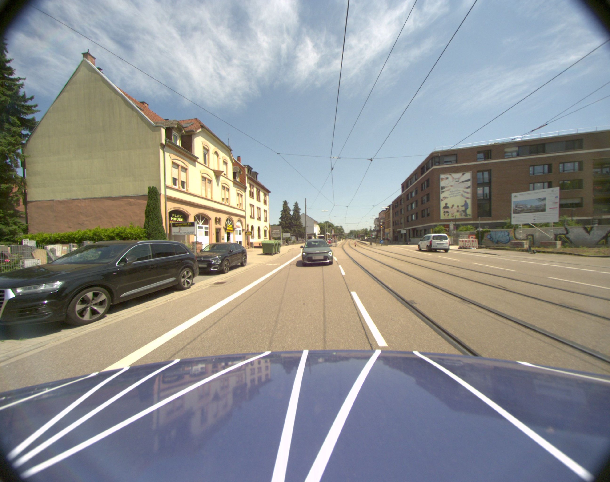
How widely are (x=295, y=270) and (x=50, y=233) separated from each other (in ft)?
71.3

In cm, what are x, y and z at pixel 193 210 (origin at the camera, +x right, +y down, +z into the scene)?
(-1065, -308, 2019)

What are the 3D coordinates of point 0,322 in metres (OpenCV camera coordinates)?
(-4.93, 1.28, 3.46)

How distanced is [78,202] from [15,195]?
4846 millimetres

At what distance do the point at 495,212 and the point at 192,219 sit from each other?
4716cm

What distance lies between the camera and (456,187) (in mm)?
39014

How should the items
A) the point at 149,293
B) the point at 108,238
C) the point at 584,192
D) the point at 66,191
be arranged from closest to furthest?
1. the point at 149,293
2. the point at 108,238
3. the point at 66,191
4. the point at 584,192

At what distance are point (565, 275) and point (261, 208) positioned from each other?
36.8 metres

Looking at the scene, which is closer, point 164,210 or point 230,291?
point 230,291

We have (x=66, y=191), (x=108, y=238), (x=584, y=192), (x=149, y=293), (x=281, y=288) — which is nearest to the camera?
(x=149, y=293)

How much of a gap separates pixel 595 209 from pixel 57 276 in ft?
193

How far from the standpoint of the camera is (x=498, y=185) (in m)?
37.2

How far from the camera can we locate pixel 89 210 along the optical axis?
17.3 m

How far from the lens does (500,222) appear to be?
37277 mm

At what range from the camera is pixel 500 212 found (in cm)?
3723

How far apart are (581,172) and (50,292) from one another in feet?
191

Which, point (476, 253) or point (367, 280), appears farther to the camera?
point (476, 253)

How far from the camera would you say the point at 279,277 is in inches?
389

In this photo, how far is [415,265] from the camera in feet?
37.9

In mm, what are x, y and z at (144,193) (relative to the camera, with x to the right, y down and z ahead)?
(-12498, -3848, 16572)

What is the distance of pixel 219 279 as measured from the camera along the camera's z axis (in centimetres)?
982

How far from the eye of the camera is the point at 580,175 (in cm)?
3412

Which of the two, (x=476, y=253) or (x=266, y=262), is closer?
(x=266, y=262)
